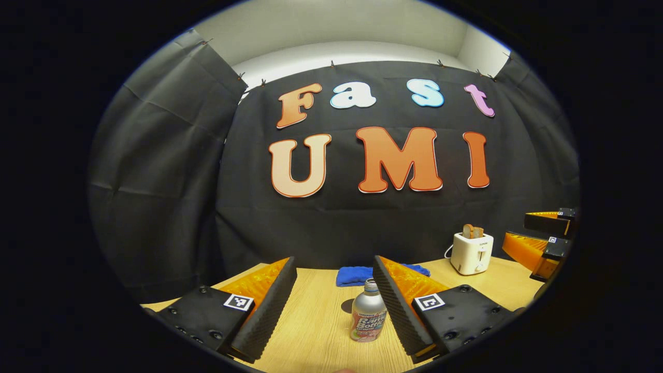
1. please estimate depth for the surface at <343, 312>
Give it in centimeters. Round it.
It's about 29 cm away.
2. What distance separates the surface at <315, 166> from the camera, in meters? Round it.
Approximately 0.63 m.
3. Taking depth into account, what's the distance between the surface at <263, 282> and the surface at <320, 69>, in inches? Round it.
Estimated: 47 in.
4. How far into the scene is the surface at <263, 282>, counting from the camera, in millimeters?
Close to 92 mm.
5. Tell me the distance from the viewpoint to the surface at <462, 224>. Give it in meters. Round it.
It's about 0.52 m away.
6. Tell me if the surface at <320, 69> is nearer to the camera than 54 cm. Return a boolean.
false
